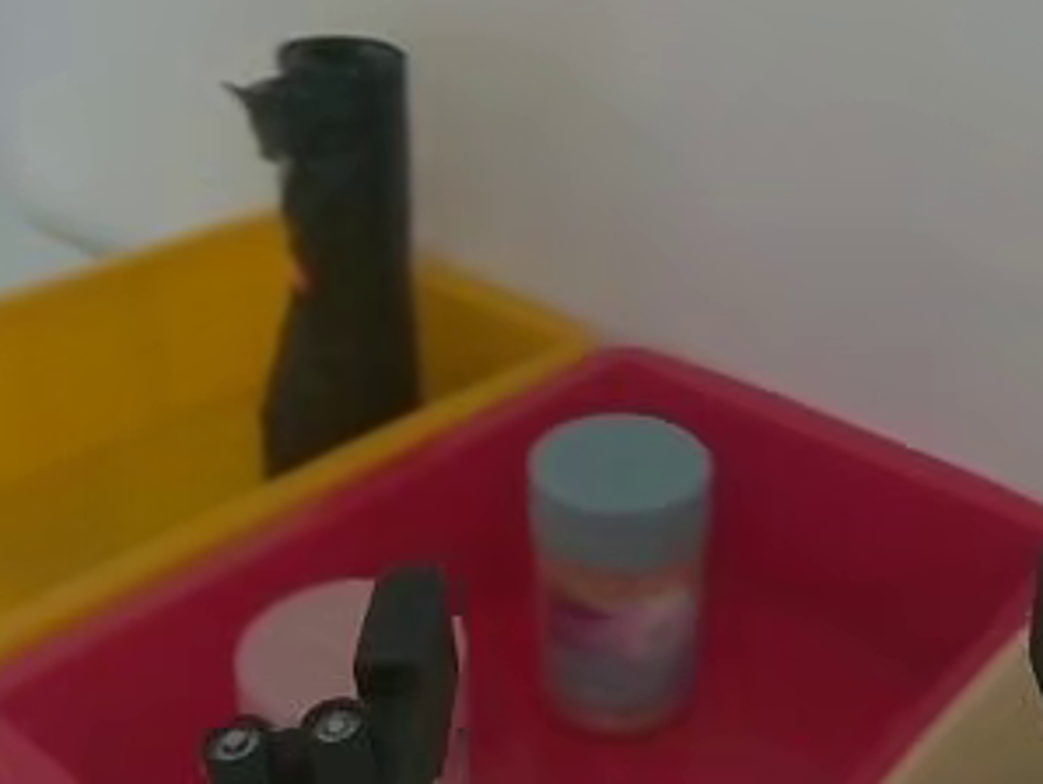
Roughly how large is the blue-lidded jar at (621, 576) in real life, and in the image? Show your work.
Real size ≈ 8.8 cm
Endpoints: (621, 414), (621, 729)
Size in pixels = 729 − 414 = 315 px
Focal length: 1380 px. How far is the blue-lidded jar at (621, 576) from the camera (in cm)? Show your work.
Distance from the camera = focal length × real size ÷ size in pixels = 1380 × 8.8 ÷ 315 = 38.6 cm
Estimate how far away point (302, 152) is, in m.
0.422
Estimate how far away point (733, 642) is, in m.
0.424
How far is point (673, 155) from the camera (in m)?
0.438
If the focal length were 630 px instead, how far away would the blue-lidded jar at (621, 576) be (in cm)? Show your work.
Distance from the camera = focal length × real size ÷ size in pixels = 630 × 8.8 ÷ 315 = 17.6 cm
